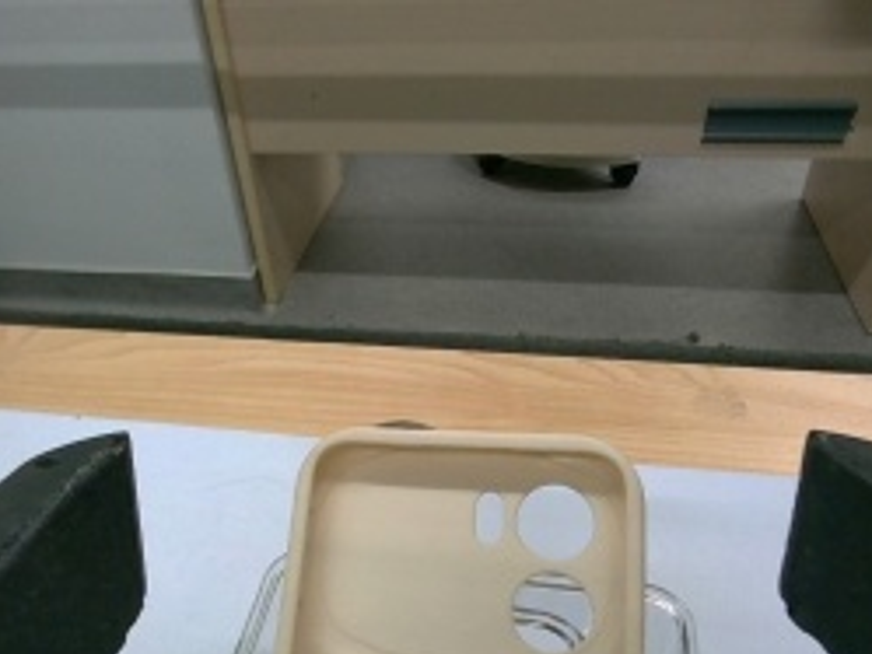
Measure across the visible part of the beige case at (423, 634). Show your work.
Real span ≈ 8.1 cm
Edges: (278, 634), (642, 634)
Span in the image = 642 − 278 = 364 px
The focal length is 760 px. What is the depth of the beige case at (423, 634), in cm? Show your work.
Depth = focal length × real span / span in the image = 760 × 8.1 / 364 = 16.9 cm
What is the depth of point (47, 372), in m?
0.42
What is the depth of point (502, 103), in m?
1.25
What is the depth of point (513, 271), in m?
1.65
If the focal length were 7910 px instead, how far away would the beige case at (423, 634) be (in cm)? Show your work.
Depth = focal length × real span / span in the image = 7910 × 8.1 / 364 = 176.0 cm
